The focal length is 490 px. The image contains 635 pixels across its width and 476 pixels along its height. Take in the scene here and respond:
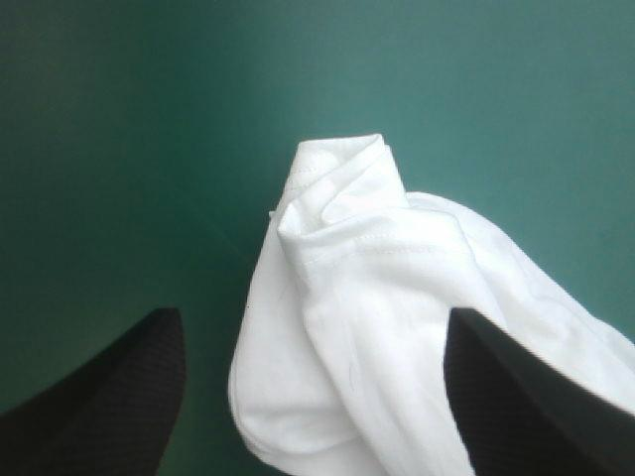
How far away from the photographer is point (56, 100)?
0.25 meters

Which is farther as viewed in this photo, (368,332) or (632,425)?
(368,332)

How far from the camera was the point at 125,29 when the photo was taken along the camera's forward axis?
24.5 cm

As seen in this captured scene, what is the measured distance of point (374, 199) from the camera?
21.2cm

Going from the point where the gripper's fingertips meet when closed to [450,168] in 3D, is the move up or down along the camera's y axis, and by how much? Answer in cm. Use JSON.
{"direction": "up", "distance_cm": 5.4}

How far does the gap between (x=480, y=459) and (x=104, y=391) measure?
2.87 inches

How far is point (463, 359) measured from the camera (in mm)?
106

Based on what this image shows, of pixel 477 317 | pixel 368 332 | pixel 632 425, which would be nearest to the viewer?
pixel 632 425

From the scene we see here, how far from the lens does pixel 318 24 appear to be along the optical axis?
0.792 ft

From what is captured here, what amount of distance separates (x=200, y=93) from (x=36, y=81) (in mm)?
82

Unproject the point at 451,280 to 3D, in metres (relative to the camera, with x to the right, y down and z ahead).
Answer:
(0.056, 0.027, 0.199)

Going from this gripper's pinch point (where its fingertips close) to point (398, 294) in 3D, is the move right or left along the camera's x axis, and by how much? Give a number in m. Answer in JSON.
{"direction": "right", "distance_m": 0.033}

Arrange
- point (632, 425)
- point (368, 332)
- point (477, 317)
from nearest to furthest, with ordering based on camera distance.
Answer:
point (632, 425), point (477, 317), point (368, 332)

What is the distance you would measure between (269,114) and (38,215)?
125mm

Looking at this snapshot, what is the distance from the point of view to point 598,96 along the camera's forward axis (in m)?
0.24

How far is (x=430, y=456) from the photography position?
0.19m

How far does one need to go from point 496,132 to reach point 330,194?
0.09 m

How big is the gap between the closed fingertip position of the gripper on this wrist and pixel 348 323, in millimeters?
81

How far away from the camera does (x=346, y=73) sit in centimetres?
24.1

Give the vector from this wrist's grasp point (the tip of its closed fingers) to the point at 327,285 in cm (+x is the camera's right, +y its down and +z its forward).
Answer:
(0.4, -0.2, 8.1)

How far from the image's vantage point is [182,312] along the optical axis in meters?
0.24

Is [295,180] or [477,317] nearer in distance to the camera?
[477,317]

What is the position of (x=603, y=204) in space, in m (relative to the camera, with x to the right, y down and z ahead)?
(0.138, -0.004, 0.236)

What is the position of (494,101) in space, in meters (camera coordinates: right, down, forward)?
(0.087, -0.054, 0.238)

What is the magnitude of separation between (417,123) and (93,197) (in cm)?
16.4

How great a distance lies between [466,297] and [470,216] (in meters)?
0.05

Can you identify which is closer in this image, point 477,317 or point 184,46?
point 477,317
